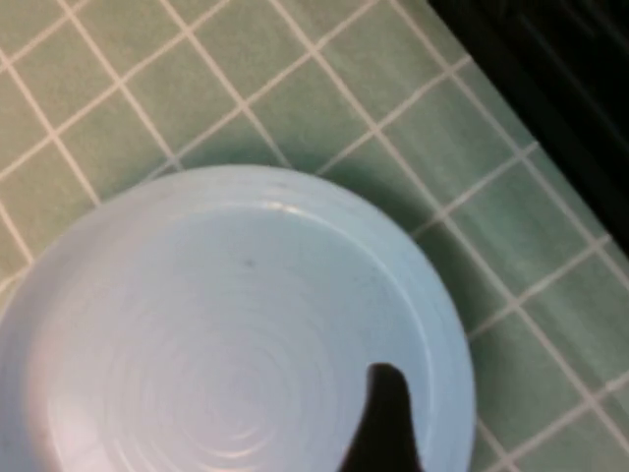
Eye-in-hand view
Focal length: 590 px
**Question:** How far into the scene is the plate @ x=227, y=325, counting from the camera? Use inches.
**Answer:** 10.0 in

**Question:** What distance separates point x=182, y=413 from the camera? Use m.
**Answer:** 0.253 m

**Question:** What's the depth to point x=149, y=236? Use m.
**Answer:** 0.262 m

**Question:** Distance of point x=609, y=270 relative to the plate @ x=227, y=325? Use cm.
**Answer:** 15.7 cm

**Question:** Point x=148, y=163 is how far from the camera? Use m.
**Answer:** 0.274 m

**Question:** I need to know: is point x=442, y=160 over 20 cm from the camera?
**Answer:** yes

